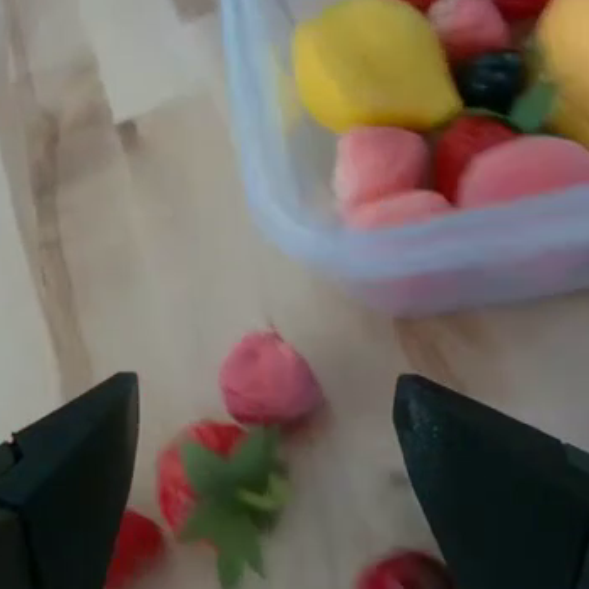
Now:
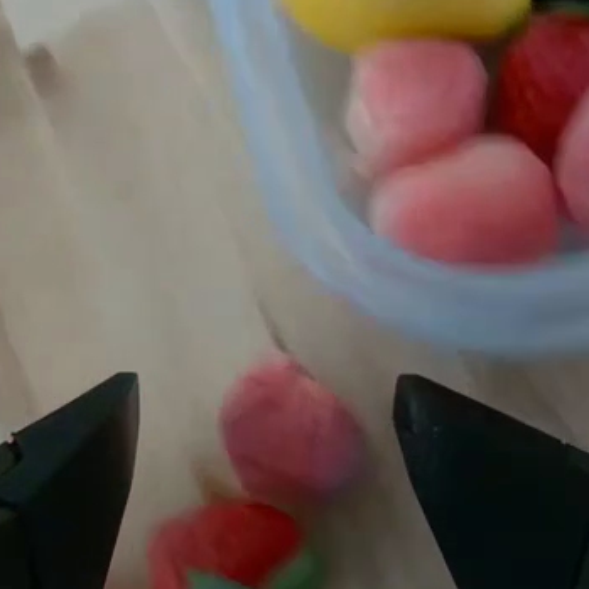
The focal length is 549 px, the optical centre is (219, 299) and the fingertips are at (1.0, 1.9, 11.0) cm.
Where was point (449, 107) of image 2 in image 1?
[396, 168]
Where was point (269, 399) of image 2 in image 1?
[252, 349]
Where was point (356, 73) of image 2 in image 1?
[342, 146]
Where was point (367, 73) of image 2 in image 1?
[347, 145]
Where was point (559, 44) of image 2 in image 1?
[467, 132]
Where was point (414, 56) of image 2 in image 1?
[376, 134]
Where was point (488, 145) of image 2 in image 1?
[419, 193]
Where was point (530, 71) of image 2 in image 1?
[450, 149]
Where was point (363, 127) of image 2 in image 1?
[340, 180]
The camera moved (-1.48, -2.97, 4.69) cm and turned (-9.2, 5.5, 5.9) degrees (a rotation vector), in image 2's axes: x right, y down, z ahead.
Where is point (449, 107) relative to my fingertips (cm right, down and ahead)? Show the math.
Match in image 1: (396, 168)
Lens distortion: small
Without the rotation = (396, 168) rotated by (9.2, -5.5, -5.9) degrees = (328, 59)
Disparity in x = 328 - 449 = -121 px
Pixels from centre = 328 - 219 = 109 px
Depth = (focal length · move right - pixels from centre · move ahead) / disparity = (549 · (-1.48) - 109 · 4.69) / (-121) = (-812.52 - 511.21) / (-121) = -1323.73 / (-121) = 10.9 cm
Right of the camera = (x - centre x) · depth / focal length = (449 - 219) · 10.9 / 549 = 4.6 cm
Down from the camera = (y - centre y) · depth / focal length = (107 - 299) · 10.9 / 549 = -3.8 cm
From the fingertips = (right, down, depth) - fingertips = (4.6, -3.8, 10.9) - (1.0, 1.9, 11.0) = (3.6, -5.7, -0.1) cm
Between the fingers? no
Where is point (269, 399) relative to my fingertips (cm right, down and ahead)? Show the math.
Match in image 1: (252, 349)
Lens distortion: small
Without the rotation = (252, 349) rotated by (9.2, -5.5, -5.9) degrees = (200, 260)
Disparity in y = 260 - 399 = -139 px
Pixels from centre = 260 - 299 = -39 px
Depth = (focal length · move down - pixels from centre · move ahead) / disparity = (549 · (-2.97) - (-39) · 4.69) / (-139) = (-1630.53 - (-182.91)) / (-139) = -1447.62 / (-139) = 10.4 cm
Right of the camera = (x - centre x) · depth / focal length = (269 - 219) · 10.4 / 549 = 0.9 cm
Down from the camera = (y - centre y) · depth / focal length = (399 - 299) · 10.4 / 549 = 1.9 cm
From the fingertips = (right, down, depth) - fingertips = (0.9, 1.9, 10.4) - (1.0, 1.9, 11.0) = (-0.1, 0.0, -0.6) cm
Between the fingers? yes
